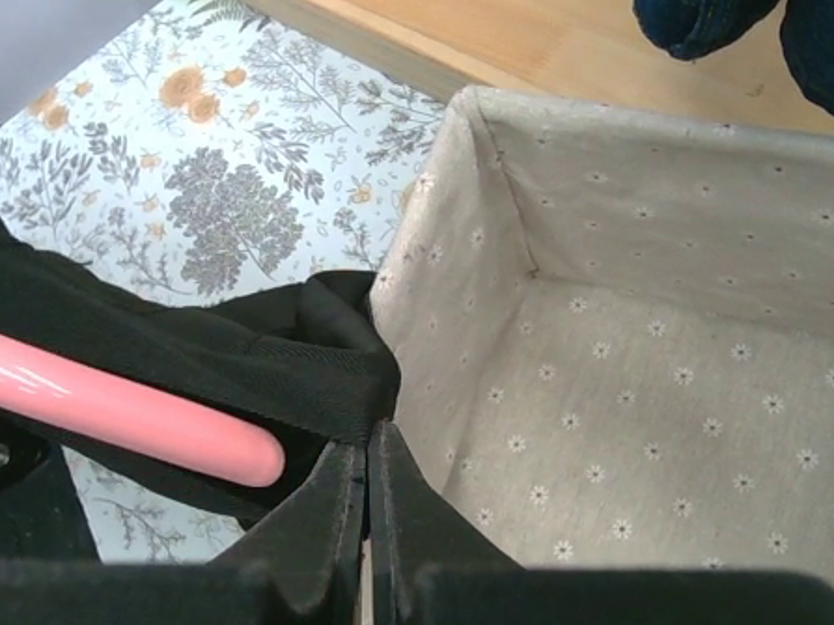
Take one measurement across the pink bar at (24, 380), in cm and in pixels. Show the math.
Physical size ≈ 1.1 cm
Edges: (13, 410), (36, 349)
Size in the image = √((36 - 13)² + (410 - 349)²) = 65 px
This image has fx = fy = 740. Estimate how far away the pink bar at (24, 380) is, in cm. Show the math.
Distance = focal length × physical size / size in the image = 740 × 1.1 / 65 = 12.5 cm
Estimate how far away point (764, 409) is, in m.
0.399
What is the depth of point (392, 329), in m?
0.313
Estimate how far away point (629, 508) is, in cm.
40.5
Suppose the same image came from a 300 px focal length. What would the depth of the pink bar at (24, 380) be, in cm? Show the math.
Distance = focal length × physical size / size in the image = 300 × 1.1 / 65 = 5.1 cm
